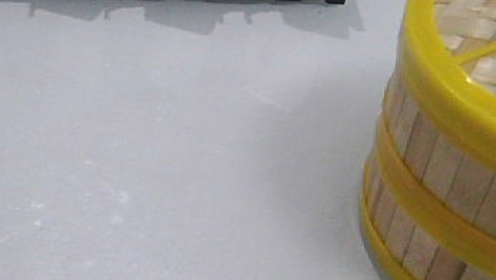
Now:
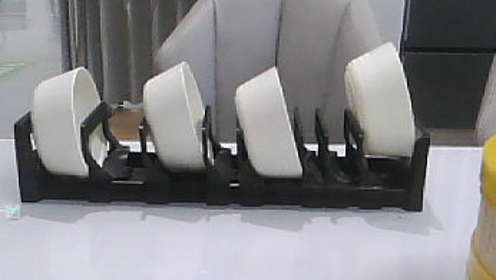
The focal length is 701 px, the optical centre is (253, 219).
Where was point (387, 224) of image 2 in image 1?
[306, 23]
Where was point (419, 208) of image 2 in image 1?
[341, 0]
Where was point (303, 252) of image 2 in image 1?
[212, 64]
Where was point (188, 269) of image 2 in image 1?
[86, 91]
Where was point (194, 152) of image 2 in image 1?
out of view
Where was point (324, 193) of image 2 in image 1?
out of view
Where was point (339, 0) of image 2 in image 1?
out of view
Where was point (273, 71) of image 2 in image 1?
out of view
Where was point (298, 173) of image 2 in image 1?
out of view
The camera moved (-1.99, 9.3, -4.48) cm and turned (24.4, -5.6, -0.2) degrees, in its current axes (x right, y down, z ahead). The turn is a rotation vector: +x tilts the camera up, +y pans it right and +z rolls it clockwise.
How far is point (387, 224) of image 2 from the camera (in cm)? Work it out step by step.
Same point in image 1: (306, 23)
Lens distortion: small
Corrected for the turn = (306, 23) rotated by (-24.4, 5.6, 0.2) degrees = (375, 327)
Disparity in y = 327 − 224 = 103 px
Pixels from centre = 327 − 219 = 108 px
Depth = (focal length × move down − pixels from centre × move ahead) / disparity = (701 × 9.3 − 108 × (-4.48)) / 103 = (6519.3 − (-483.84)) / 103 = 7003.14 / 103 = 68.0 cm
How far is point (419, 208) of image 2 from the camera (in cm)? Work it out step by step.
Same point in image 1: (341, 0)
Lens distortion: small
Corrected for the turn = (341, 0) rotated by (-24.4, 5.6, 0.2) degrees = (408, 305)
Disparity in y = 305 − 208 = 97 px
Pixels from centre = 305 − 219 = 86 px
Depth = (focal length × move down − pixels from centre × move ahead) / disparity = (701 × 9.3 − 86 × (-4.48)) / 97 = (6519.3 − (-385.28)) / 97 = 6904.58 / 97 = 71.2 cm
